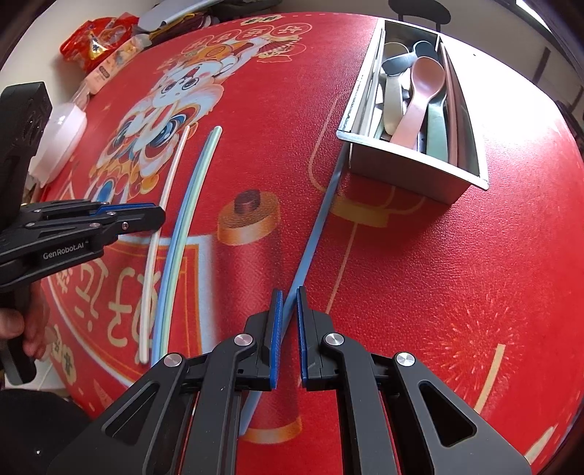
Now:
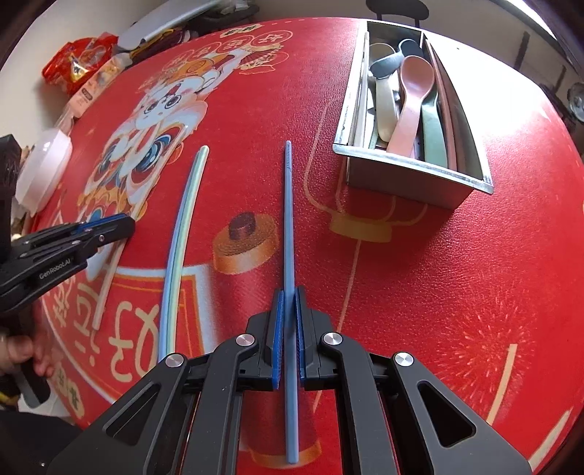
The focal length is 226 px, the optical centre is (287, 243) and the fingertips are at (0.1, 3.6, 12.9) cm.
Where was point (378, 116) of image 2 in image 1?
[385, 110]
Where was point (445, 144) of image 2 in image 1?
[447, 141]
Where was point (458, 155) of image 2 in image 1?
[460, 153]
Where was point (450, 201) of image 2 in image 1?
[447, 196]
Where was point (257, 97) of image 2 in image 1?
[272, 85]
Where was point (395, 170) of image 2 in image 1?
[394, 159]
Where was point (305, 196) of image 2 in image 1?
[309, 178]
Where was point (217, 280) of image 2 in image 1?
[219, 250]
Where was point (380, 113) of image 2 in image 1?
[387, 108]
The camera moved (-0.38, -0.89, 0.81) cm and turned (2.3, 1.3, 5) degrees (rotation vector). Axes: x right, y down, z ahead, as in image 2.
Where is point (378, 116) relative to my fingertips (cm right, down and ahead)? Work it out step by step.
Same point in image 1: (385, 110)
Lens distortion: too large to triangulate
Depth ≈ 14.3 cm
Right of the camera ≈ 6.9 cm
Down from the camera ≈ -9.7 cm
From the fingertips = (right, down, depth) - fingertips = (6.9, -9.7, 14.3) - (0.1, 3.6, 12.9) = (6.8, -13.3, 1.4) cm
Between the fingers? no
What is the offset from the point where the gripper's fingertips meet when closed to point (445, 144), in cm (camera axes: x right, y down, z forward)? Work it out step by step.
Same point in image 1: (447, 141)
Lens distortion: large, but it has little effect on this depth
With the camera's turn undone = (447, 141) rotated by (-2.3, -1.3, -5) degrees = (428, 140)
Parallax in x = 428 - 445 = -17 px
Pixels from centre = 428 - 287 = 141 px
Depth = (focal length × move right - pixels from centre × move ahead) / parallax = (226 × (-0.38) - 141 × 0.81) / (-17) = (-85.88 - 114.21) / (-17) = -200.09 / (-17) = 11.8 cm
Right of the camera ≈ 11.0 cm
Down from the camera ≈ -6.9 cm
From the fingertips = (right, down, depth) - fingertips = (11.0, -6.9, 11.8) - (0.1, 3.6, 12.9) = (10.9, -10.5, -1.1) cm
Between the fingers? no
